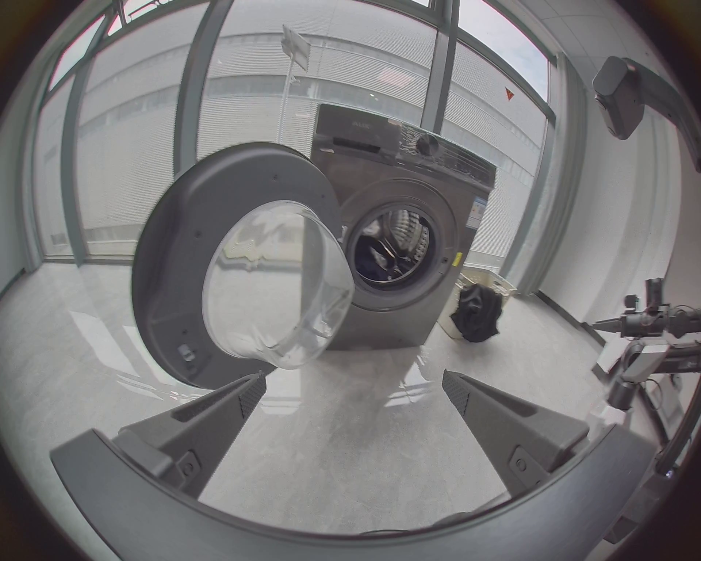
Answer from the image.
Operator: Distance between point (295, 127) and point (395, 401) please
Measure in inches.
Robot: approx. 57.6 inches
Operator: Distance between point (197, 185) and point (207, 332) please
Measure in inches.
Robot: approx. 7.4 inches
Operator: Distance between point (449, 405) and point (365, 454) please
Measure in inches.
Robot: approx. 15.4 inches
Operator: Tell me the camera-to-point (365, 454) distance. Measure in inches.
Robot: approx. 17.9 inches
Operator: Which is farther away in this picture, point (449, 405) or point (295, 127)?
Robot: point (295, 127)
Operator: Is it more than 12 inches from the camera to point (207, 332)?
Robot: no
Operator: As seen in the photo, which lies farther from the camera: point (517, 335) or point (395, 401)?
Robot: point (517, 335)
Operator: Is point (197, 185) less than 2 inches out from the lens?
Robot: no
